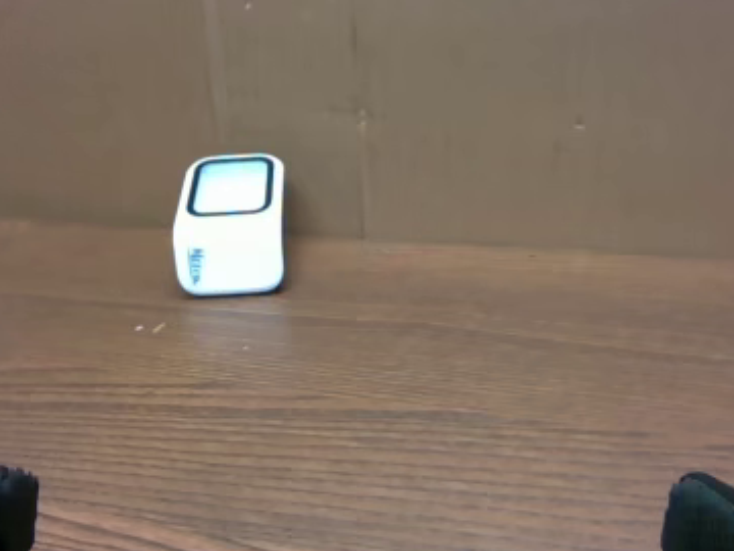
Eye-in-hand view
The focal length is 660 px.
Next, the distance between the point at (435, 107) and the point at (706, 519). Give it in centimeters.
around 53.5 centimeters
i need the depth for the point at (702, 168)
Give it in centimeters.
around 55.7 centimeters
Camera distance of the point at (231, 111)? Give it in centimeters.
around 63.9 centimeters
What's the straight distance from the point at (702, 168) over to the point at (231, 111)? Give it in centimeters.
around 42.7 centimeters
